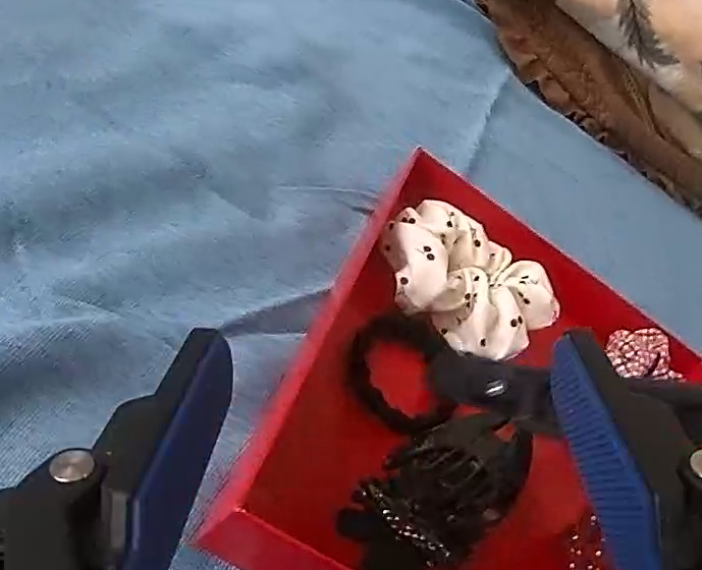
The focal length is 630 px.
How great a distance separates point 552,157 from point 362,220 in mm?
265

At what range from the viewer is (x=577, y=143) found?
0.57m

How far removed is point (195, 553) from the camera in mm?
178

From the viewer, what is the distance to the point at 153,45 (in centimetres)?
33.1

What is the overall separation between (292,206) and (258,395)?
0.11 meters

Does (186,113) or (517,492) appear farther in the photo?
(186,113)

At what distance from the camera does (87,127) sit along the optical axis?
0.871 feet

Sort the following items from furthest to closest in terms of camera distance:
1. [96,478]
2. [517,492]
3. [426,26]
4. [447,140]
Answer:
1. [426,26]
2. [447,140]
3. [517,492]
4. [96,478]

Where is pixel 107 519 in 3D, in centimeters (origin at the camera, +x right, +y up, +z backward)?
(-3.1, -3.1, -7.3)

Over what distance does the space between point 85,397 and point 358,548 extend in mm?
104

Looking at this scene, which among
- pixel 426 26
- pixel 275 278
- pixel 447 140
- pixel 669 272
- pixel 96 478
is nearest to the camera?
pixel 96 478

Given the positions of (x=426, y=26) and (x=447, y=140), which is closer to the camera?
(x=447, y=140)

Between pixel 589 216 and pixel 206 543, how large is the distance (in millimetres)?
408

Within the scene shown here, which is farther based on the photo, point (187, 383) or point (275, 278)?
point (275, 278)

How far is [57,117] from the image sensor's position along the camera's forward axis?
25.9cm

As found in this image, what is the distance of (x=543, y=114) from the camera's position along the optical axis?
58.2 cm

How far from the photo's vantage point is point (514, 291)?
294 millimetres

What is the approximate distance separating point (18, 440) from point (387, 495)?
11.9 centimetres

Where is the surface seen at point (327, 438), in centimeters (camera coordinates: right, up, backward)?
(-0.9, -5.7, -22.8)

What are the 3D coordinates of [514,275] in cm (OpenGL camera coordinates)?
(8.1, 0.4, -30.7)

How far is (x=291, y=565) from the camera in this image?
0.17 metres

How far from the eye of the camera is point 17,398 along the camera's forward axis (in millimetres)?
179

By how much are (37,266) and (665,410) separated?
0.679 feet
